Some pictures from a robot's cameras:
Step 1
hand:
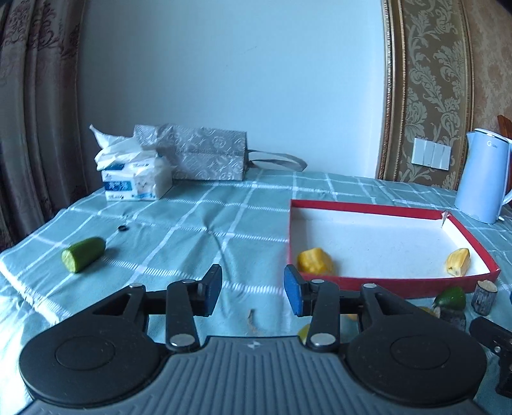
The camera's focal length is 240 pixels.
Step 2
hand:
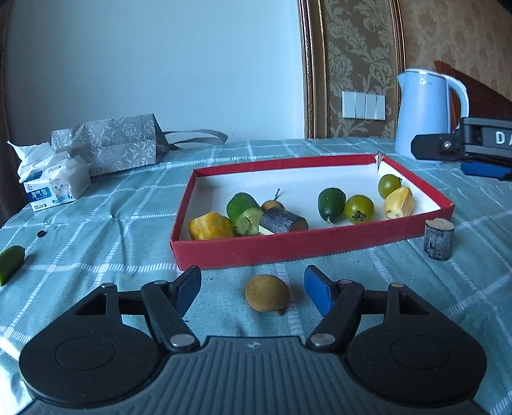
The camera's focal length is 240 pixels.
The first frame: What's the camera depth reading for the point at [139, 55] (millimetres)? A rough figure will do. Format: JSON {"answer_mm": 714}
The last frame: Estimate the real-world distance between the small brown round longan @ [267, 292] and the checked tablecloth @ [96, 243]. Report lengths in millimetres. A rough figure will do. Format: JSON {"answer_mm": 222}
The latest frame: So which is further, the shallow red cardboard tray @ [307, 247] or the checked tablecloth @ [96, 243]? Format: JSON {"answer": "checked tablecloth"}
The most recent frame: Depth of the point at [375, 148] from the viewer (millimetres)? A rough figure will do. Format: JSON {"answer_mm": 552}
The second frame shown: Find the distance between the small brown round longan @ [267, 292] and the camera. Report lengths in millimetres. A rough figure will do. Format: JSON {"answer_mm": 157}
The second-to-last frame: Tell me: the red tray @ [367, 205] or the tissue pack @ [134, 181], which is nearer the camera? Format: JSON {"answer": "red tray"}
